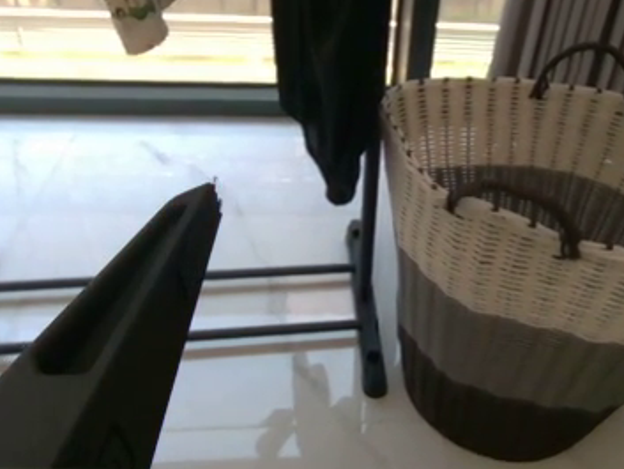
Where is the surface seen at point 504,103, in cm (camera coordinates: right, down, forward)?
(27.2, -18.4, 76.9)

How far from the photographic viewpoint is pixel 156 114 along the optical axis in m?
1.626

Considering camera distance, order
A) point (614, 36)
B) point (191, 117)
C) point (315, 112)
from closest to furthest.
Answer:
point (315, 112)
point (614, 36)
point (191, 117)

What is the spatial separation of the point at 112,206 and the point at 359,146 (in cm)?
76.1

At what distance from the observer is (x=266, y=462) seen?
833mm

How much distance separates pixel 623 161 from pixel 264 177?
863 millimetres

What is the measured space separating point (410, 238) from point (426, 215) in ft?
0.206

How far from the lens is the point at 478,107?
785 millimetres

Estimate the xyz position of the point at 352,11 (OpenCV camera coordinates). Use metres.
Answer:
(0.045, -0.238, 0.601)

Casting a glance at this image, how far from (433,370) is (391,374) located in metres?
0.187

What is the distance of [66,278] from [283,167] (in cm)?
55.7

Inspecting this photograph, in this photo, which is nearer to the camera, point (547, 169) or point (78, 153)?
point (547, 169)

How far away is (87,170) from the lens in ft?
4.655

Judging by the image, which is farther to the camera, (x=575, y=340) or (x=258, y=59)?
(x=258, y=59)

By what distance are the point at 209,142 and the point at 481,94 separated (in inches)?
35.54

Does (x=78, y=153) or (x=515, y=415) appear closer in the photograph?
(x=515, y=415)

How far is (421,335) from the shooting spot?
74.6 centimetres

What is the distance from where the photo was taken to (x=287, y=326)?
3.321ft

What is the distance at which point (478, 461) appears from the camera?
0.806 metres

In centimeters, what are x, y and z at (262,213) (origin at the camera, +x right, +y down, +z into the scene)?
(-10.3, -4.7, 128.8)

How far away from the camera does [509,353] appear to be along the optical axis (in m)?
0.635

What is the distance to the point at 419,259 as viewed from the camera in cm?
66.0

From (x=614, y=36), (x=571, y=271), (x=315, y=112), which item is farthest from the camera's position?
(x=614, y=36)
